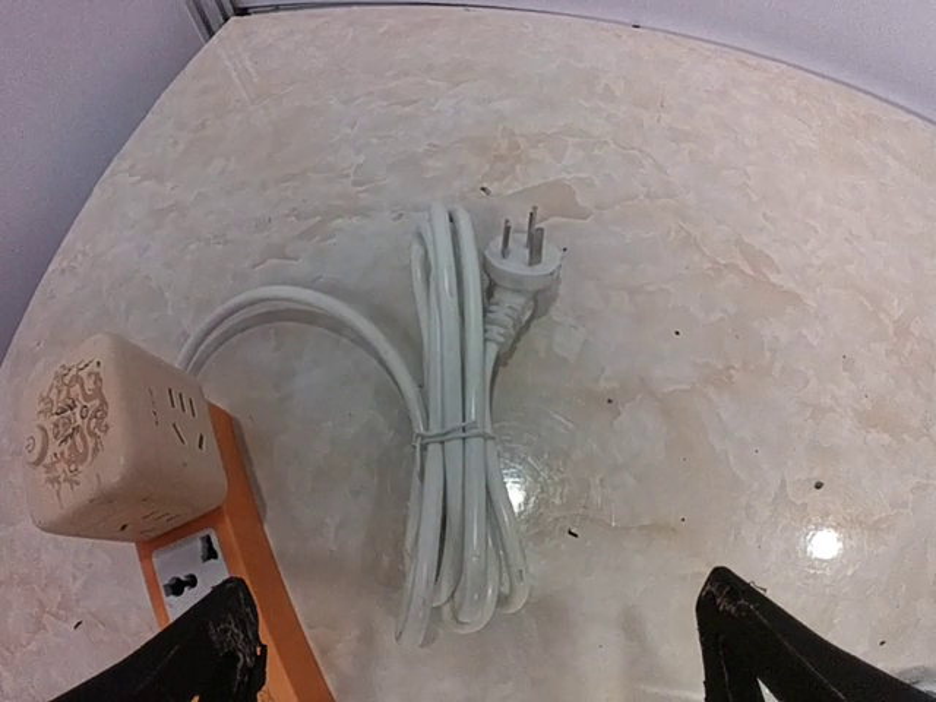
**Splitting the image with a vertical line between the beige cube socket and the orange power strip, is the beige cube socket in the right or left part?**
left

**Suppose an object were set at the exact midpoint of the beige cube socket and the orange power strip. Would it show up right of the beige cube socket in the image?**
yes

